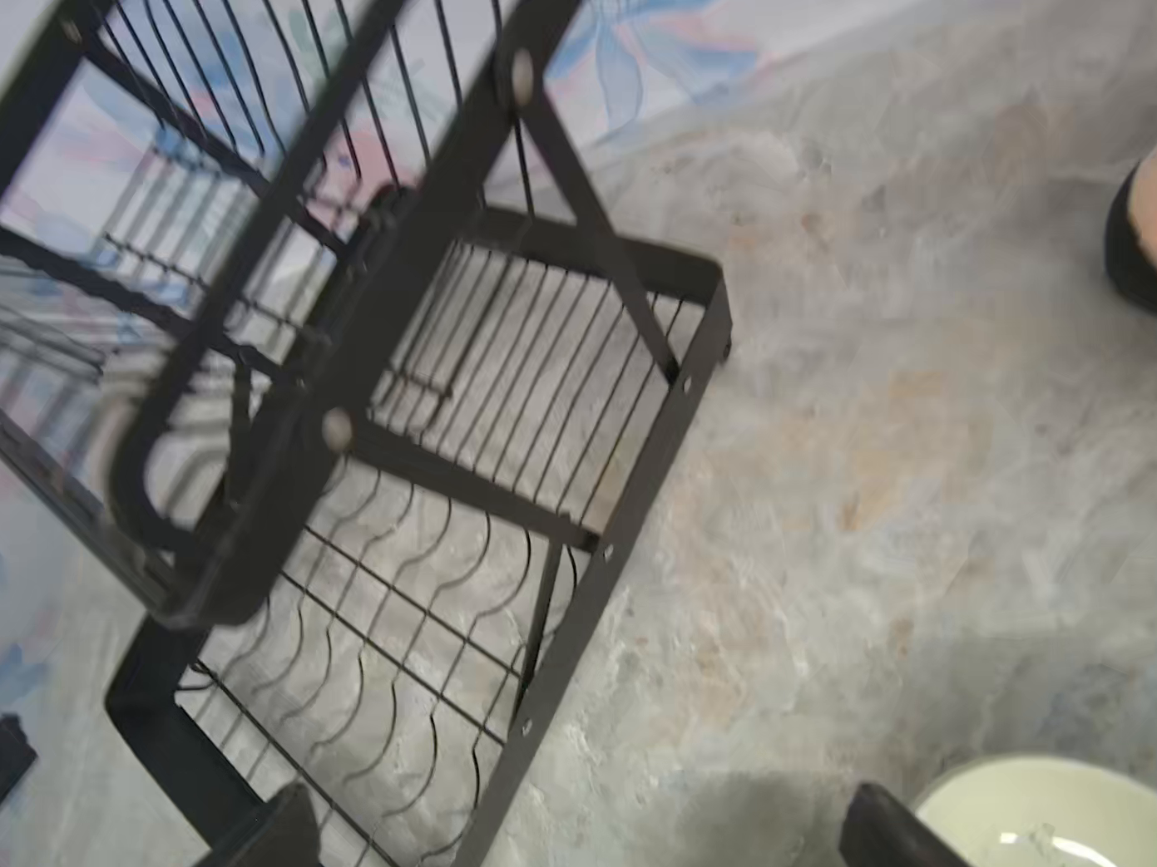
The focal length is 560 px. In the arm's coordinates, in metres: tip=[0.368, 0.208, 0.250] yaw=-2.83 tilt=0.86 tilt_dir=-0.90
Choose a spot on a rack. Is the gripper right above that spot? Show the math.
Rack: at (342, 391)
Spot straight below the gripper: (754, 737)
Offset right in the image ≈ -0.084 m
Offset up in the image ≈ 0.098 m
Image right, in the arm's axes = (cos(yaw), sin(yaw)) = (cos(-2.83), sin(-2.83)) = (-0.952, -0.307)
Image up, in the arm's axes = (-sin(yaw), cos(yaw)) = (0.307, -0.952)
Move = offset right × image right + offset up × image up = -0.084 × (-0.952, -0.307) + 0.098 × (0.307, -0.952) = (0.110, -0.068) m
New position = tip + move = (0.368, 0.208) + (0.110, -0.068) = (0.478, 0.140) m
Length of the move = √(0.110² + (-0.068)²) = 0.129 m
Lined up (within 0.02 m)? 0.129 ≥ 0.02, so no
